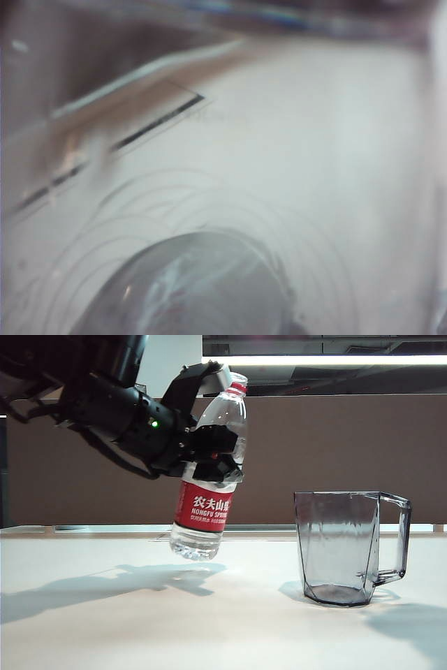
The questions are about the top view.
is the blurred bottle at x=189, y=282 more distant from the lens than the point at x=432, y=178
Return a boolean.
False

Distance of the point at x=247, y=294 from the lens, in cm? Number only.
22.5

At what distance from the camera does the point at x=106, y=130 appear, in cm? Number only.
40.5

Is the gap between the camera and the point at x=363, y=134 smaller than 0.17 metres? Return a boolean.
False

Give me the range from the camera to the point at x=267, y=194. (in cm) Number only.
29.2

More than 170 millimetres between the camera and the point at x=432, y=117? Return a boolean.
True

